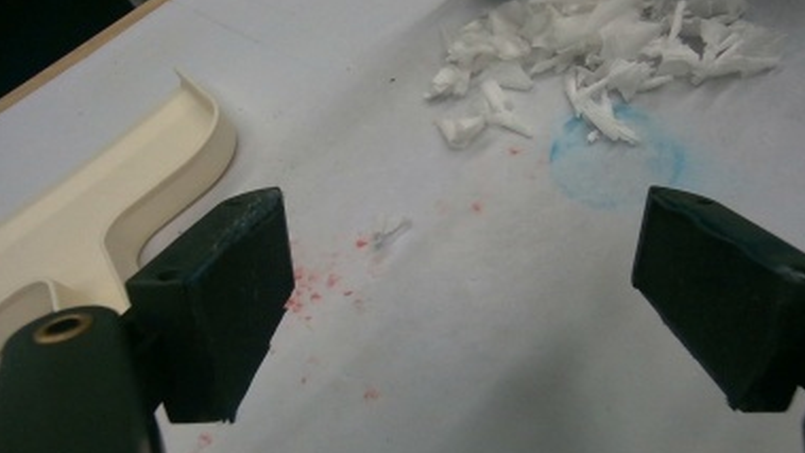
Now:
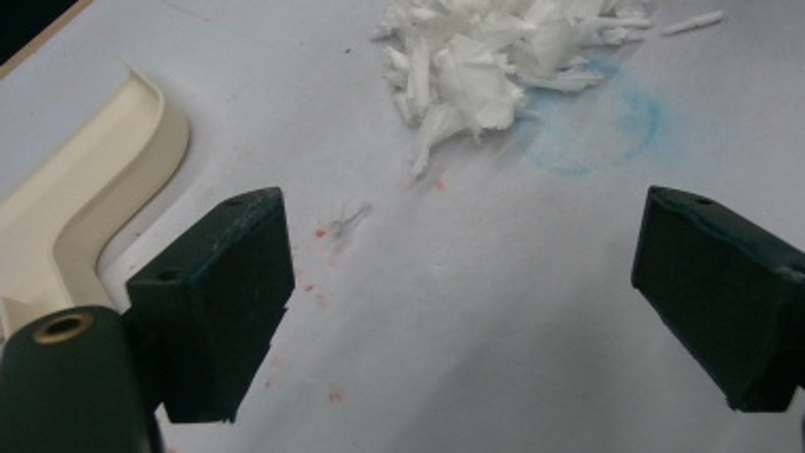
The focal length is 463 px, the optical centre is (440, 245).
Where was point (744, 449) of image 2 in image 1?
out of view
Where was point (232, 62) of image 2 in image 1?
[280, 81]
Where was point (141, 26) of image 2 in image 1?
[192, 41]
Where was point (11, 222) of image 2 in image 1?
[56, 212]
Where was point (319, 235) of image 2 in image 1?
[359, 245]
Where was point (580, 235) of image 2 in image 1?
[608, 262]
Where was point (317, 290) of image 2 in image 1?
[355, 295]
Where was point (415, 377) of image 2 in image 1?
[448, 382]
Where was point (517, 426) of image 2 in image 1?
[544, 432]
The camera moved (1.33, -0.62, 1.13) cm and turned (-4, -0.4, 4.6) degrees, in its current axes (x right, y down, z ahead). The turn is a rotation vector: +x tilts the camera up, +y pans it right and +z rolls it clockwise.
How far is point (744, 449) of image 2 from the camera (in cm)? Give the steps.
In image 1: out of view, so can't triangulate
Depth ≈ 9.8 cm
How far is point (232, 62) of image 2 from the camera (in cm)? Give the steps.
In image 1: (280, 81)
Lens distortion: small
With the camera's turn undone = (280, 81) rotated by (4, 0.4, -4.6) degrees = (265, 58)
Disparity in x = 265 − 232 = 33 px
Pixels from centre = 265 − 440 = -175 px
Depth = (focal length × move right − pixels from centre × move ahead) / disparity = (463 × 1.33 − (-175) × 1.13) / 33 = (615.79 − (-197.75)) / 33 = 813.54 / 33 = 24.7 cm
